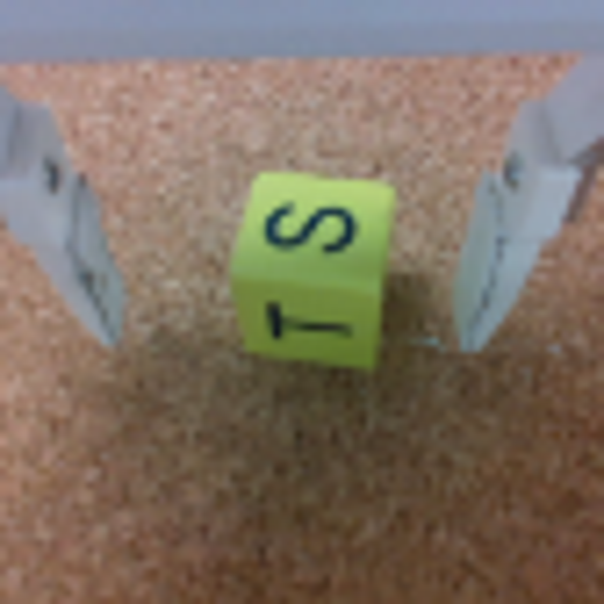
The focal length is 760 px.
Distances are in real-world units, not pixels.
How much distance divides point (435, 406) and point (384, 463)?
1.9 cm

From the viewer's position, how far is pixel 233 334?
0.635 ft

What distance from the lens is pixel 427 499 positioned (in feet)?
0.55

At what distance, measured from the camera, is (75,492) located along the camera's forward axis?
17.2 centimetres

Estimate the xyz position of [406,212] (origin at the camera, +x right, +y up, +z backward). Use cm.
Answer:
(2.7, 2.6, -21.3)

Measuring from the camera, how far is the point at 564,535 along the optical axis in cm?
16.3

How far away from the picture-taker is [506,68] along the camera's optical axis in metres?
0.24

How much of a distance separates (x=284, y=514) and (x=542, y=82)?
0.16m

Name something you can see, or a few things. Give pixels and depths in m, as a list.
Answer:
- yellow block (305, 269): 0.159 m

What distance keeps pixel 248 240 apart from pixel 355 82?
4.05 inches

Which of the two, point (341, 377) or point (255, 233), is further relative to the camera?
point (341, 377)

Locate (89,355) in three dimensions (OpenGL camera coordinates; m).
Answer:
(-0.055, -0.013, -0.191)

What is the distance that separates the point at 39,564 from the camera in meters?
0.16

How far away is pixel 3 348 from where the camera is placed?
19.4 cm

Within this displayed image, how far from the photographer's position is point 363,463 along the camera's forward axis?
0.568ft

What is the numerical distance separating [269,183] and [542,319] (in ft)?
0.26

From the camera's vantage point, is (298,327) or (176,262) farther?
(176,262)
